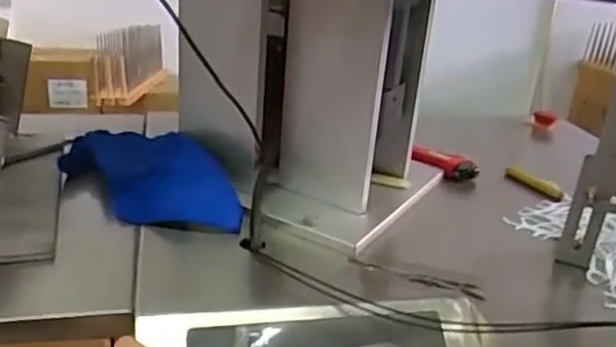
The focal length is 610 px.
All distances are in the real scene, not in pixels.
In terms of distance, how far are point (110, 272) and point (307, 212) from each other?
0.193 metres

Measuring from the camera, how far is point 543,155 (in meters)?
0.989

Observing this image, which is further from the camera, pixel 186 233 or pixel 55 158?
pixel 55 158

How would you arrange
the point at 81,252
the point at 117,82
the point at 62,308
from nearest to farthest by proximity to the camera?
the point at 62,308 < the point at 81,252 < the point at 117,82

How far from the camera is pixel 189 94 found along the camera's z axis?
0.619 meters

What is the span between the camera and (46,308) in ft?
1.511

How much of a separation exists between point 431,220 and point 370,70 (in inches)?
7.06

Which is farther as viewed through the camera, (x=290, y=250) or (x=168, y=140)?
(x=168, y=140)

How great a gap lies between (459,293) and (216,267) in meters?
0.212

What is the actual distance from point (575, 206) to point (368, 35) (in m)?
0.251

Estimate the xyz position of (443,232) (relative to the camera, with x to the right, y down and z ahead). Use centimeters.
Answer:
(14.0, 6.1, 63.6)

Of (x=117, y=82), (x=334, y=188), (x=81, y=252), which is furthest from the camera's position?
(x=117, y=82)

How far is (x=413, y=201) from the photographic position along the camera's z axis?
682 mm

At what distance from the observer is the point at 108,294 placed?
494mm

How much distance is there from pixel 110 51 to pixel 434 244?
43.82 inches

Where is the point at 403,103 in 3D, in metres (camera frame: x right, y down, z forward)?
(0.102, -0.075, 0.656)

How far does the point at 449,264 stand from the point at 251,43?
1.020 feet

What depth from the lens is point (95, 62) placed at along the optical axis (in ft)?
4.914

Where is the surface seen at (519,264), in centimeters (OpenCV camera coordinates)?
(20.4, 8.7, 58.9)

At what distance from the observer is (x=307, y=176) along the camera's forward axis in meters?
0.653

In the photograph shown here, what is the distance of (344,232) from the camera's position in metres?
0.584

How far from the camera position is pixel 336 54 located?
1.986ft
